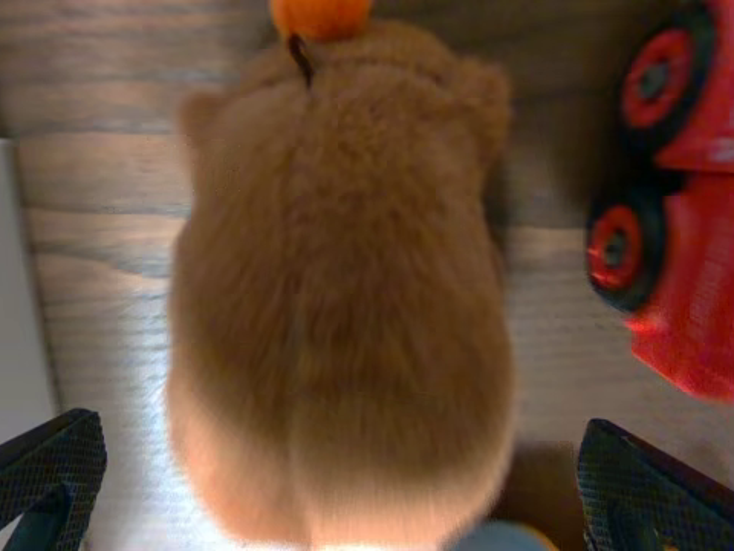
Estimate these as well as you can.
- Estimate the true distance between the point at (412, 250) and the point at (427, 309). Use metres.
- 0.010 meters.
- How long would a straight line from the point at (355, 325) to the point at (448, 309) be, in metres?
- 0.016 meters.
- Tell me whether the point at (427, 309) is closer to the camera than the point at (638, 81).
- Yep.
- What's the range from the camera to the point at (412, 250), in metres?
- 0.086 meters.
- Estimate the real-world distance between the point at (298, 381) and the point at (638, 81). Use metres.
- 0.114 meters.
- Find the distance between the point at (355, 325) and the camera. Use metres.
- 0.082 meters.
